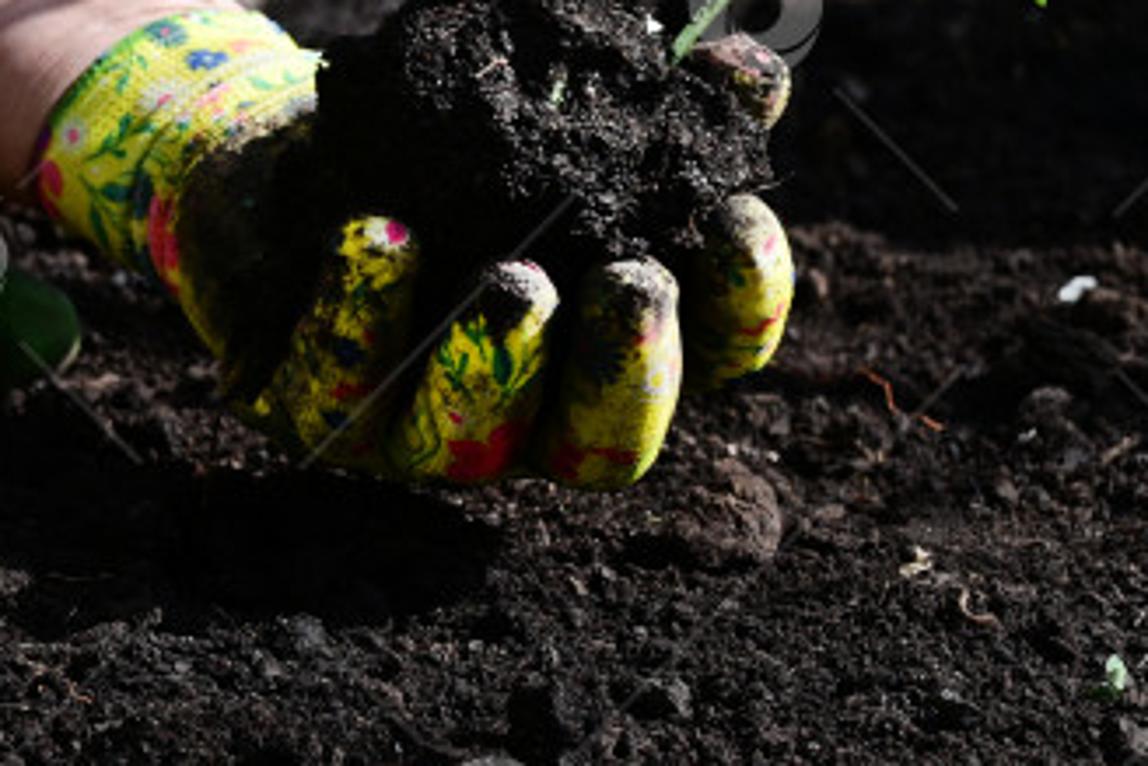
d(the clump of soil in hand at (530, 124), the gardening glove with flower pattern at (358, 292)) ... 5.8 cm
